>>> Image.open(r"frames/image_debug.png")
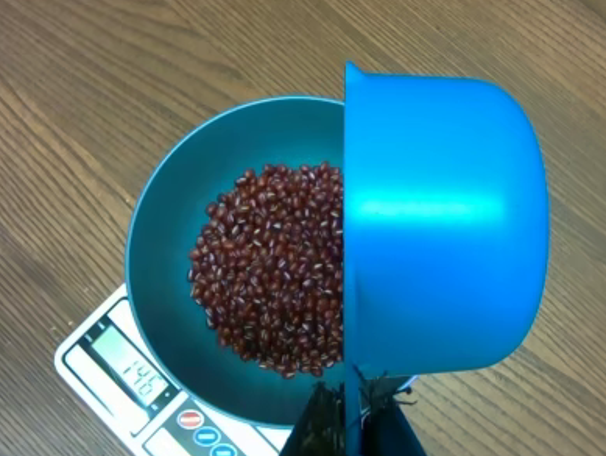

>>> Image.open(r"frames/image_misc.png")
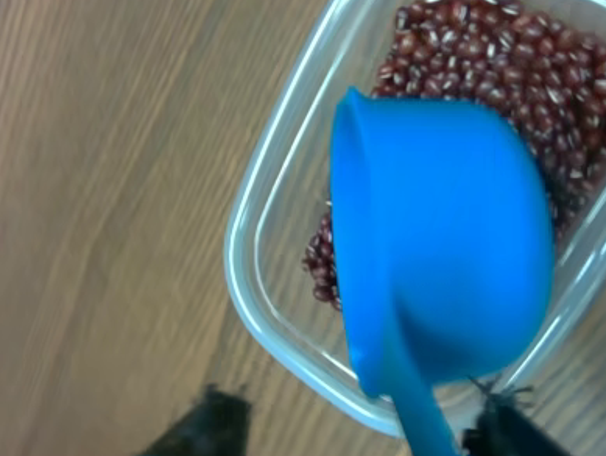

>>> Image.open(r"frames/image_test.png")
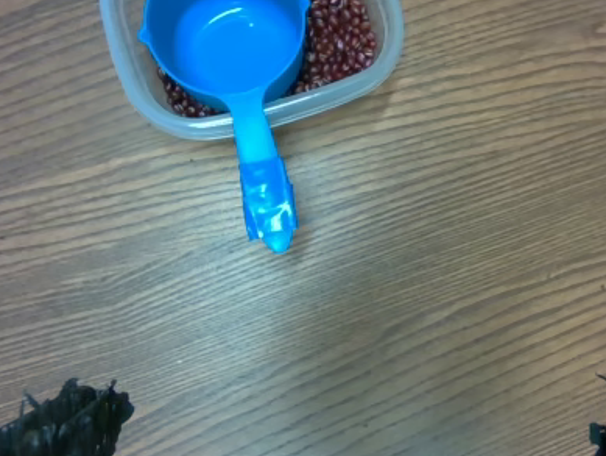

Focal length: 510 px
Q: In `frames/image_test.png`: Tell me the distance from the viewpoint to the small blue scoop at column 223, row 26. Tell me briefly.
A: Looks like 33.1 centimetres.
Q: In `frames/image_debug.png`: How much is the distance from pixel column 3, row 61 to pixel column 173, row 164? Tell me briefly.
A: 20.8 centimetres
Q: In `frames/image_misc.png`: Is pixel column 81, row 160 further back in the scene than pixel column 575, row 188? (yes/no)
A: yes
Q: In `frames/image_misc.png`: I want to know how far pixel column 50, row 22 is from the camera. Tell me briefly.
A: Close to 34.5 centimetres.
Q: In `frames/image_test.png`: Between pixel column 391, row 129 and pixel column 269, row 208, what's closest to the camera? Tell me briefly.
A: Pixel column 269, row 208, by the look of it.
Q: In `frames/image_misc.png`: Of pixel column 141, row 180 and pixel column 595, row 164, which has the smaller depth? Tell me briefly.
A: That would be pixel column 595, row 164.
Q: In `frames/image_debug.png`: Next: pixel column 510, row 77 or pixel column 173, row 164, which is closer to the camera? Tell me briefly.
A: Pixel column 173, row 164 sits closer.
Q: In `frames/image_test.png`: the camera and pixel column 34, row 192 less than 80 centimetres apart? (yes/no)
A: yes
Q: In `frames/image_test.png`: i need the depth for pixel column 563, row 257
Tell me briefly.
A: Around 35.2 centimetres.
